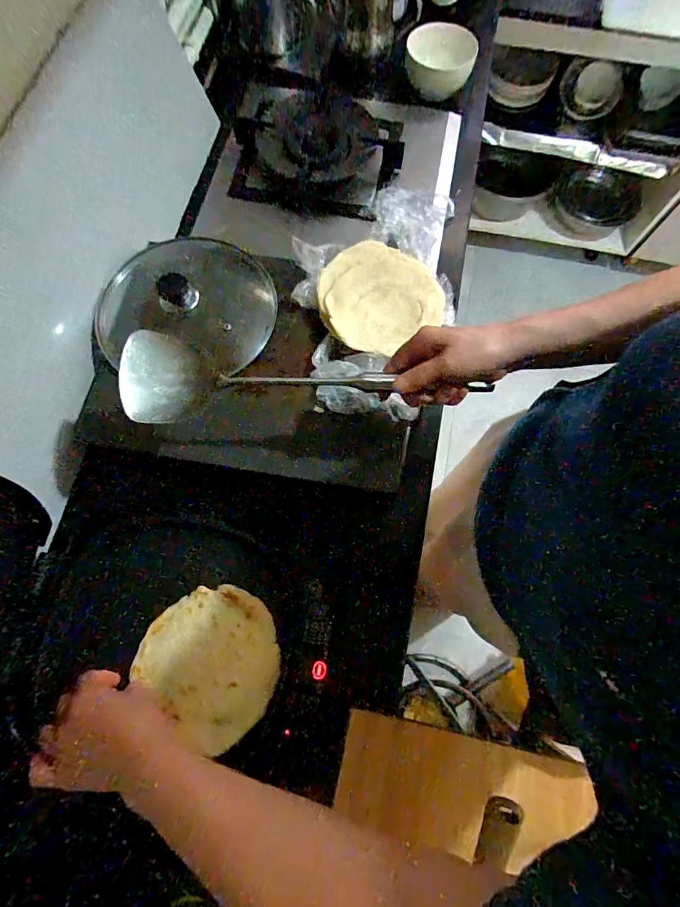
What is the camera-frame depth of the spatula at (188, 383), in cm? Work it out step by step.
Opposite edges: (123, 345), (390, 393)
Actual size across the line of sight ≈ 28.3 cm
Apparent size = sqrt((390 - 123)^2 + (393 - 345)^2) = 271 px
Focal length ≈ 410 px
Depth = focal length * actual size / apparent size = 410 * 28.3 / 271 = 42.8 cm
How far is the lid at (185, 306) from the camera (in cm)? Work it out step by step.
Opposite edges: (94, 309), (277, 308)
Actual size across the line of sight ≈ 26.5 cm
Apparent size = sqrt((277 - 94)^2 + (309 - 308)^2) = 183 px
Depth = focal length * actual size / apparent size = 410 * 26.5 / 183 = 59.4 cm
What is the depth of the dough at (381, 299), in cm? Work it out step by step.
Opposite edges: (317, 299), (446, 299)
Actual size across the line of sight ≈ 18.5 cm
Apparent size = 446 - 317 = 129 px
Depth = focal length * actual size / apparent size = 410 * 18.5 / 129 = 58.8 cm
